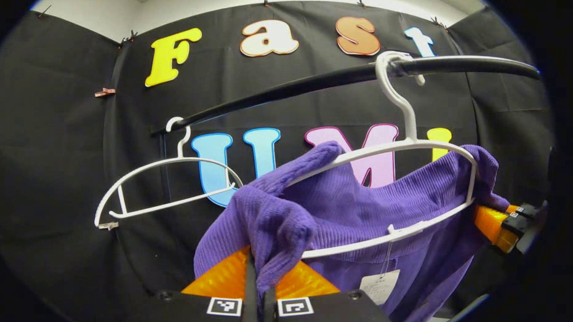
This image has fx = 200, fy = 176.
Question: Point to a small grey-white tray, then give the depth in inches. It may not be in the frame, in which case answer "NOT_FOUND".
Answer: NOT_FOUND

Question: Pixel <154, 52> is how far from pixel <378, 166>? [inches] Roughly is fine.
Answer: About 42 in

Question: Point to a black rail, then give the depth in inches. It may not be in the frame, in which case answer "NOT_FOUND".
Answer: <298, 87>, 8 in

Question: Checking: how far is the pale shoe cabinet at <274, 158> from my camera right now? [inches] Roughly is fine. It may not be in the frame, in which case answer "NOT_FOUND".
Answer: NOT_FOUND

